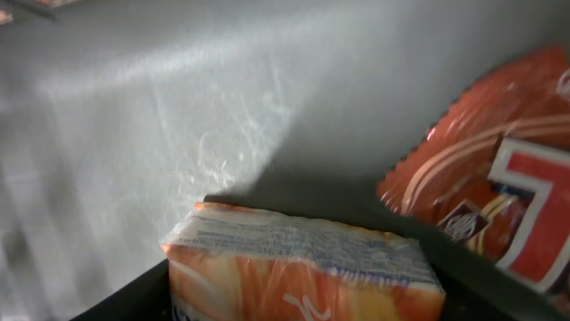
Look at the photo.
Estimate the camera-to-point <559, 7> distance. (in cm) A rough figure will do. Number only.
7

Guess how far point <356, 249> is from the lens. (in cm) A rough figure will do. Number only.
8

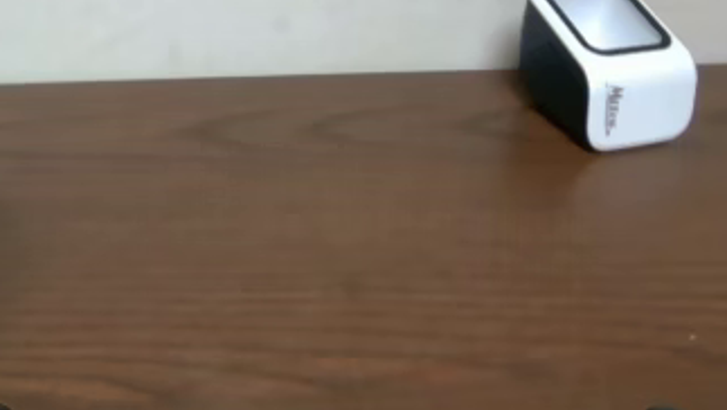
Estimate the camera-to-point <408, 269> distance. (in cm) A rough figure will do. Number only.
39

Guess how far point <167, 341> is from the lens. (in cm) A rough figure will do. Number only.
34

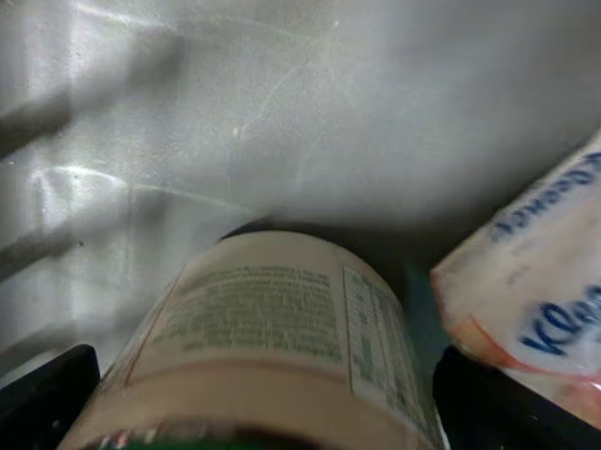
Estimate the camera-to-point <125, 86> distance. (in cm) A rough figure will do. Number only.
9

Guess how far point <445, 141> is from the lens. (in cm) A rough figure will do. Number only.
9

